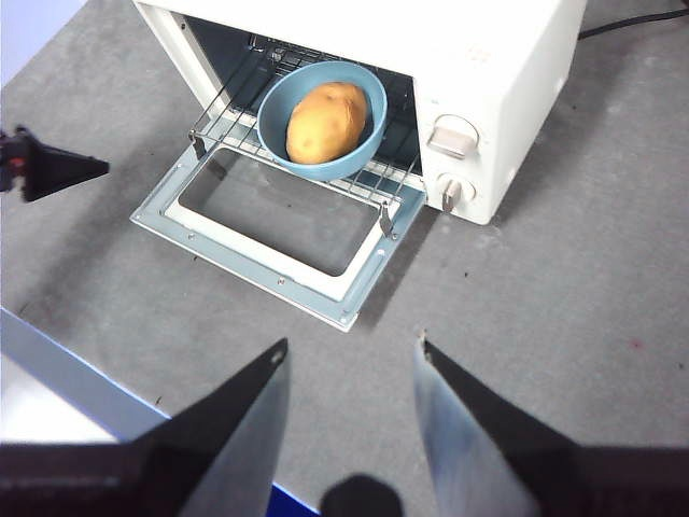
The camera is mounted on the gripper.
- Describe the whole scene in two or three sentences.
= A white toaster oven stands on a grey surface with its door folded down. A blue bowl holding a potato-like, yellowish-brown object rests on the wire rack. A dark, pointed object pokes in from the left edge, and part of a blue-edged item shows at the lower left.
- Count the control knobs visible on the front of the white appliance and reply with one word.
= Two
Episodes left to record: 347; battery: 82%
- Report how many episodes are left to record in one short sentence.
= There are 347 episodes left to record.
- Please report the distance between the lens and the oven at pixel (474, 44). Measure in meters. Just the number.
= 0.342
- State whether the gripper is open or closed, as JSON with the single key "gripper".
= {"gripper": "open"}
